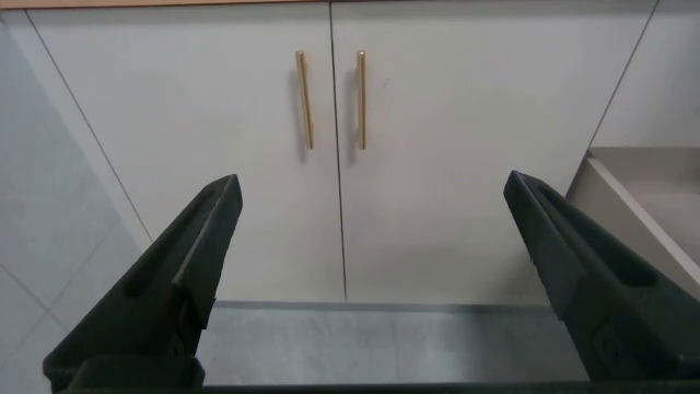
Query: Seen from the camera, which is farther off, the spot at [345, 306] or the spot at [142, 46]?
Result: It would be the spot at [345, 306].
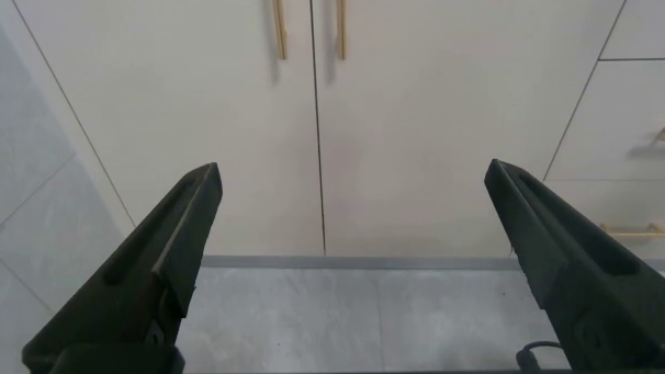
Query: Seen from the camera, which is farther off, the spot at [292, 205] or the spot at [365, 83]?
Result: It would be the spot at [292, 205].
